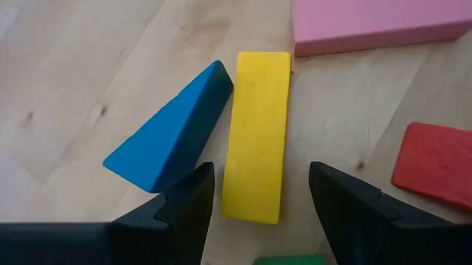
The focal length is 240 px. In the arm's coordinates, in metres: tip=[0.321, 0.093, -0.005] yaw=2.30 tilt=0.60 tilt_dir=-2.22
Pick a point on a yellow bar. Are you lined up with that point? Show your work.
Yellow bar: pixel (257, 136)
Spot straight below the gripper: (259, 176)
Error right in the picture ≈ 0.000 m
Error up in the picture ≈ 0.016 m
Picture right, in the arm's axes = (cos(yaw), sin(yaw)) = (cos(2.30), sin(2.30)) = (-0.666, 0.746)
Picture up, in the arm's axes = (-sin(yaw), cos(yaw)) = (-0.746, -0.666)
Move = error right × picture right + error up × picture up = 0.000 × (-0.666, 0.746) + 0.016 × (-0.746, -0.666) = (-0.012, -0.011) m
New position = tip + move = (0.321, 0.093) + (-0.012, -0.011) = (0.309, 0.082) m
Length of the move = √((-0.012)² + (-0.011)²) = 0.016 m
Lined up (within 0.02 m)? 0.016 < 0.02, so yes
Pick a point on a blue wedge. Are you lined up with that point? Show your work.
Blue wedge: pixel (171, 140)
Spot straight below the gripper: (259, 176)
Error right in the picture ≈ -0.033 m
Error up in the picture ≈ 0.014 m
Picture right, in the arm's axes = (cos(yaw), sin(yaw)) = (cos(2.30), sin(2.30)) = (-0.666, 0.746)
Picture up, in the arm's axes = (-sin(yaw), cos(yaw)) = (-0.746, -0.666)
Move = error right × picture right + error up × picture up = -0.033 × (-0.666, 0.746) + 0.014 × (-0.746, -0.666) = (0.012, -0.034) m
New position = tip + move = (0.321, 0.093) + (0.012, -0.034) = (0.333, 0.059) m
Length of the move = √(0.012² + (-0.034)²) = 0.036 m
Lined up (within 0.02 m)? 0.036 ≥ 0.02, so no
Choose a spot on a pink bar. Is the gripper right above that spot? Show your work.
Pink bar: pixel (372, 23)
Spot straight below the gripper: (259, 176)
Error right in the picture ≈ 0.052 m
Error up in the picture ≈ 0.065 m
Picture right, in the arm's axes = (cos(yaw), sin(yaw)) = (cos(2.30), sin(2.30)) = (-0.666, 0.746)
Picture up, in the arm's axes = (-sin(yaw), cos(yaw)) = (-0.746, -0.666)
Move = error right × picture right + error up × picture up = 0.052 × (-0.666, 0.746) + 0.065 × (-0.746, -0.666) = (-0.083, -0.004) m
New position = tip + move = (0.321, 0.093) + (-0.083, -0.004) = (0.238, 0.089) m
Length of the move = √((-0.083)² + (-0.004)²) = 0.083 m
Lined up (within 0.02 m)? 0.083 ≥ 0.02, so no
